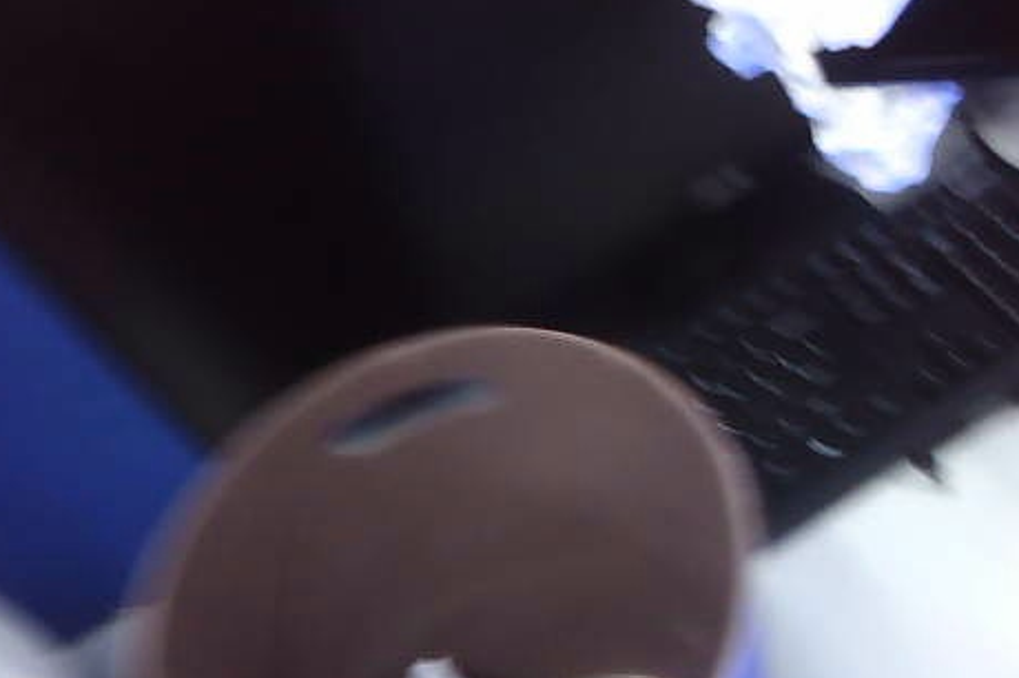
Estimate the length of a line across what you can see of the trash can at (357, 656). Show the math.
Actual size ≈ 19.5 cm
Opposite edges: (138, 656), (754, 656)
Apparent size = 754 - 138 = 616 px
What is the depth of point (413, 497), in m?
0.42
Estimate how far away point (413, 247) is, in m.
0.48
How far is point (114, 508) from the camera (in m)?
0.69
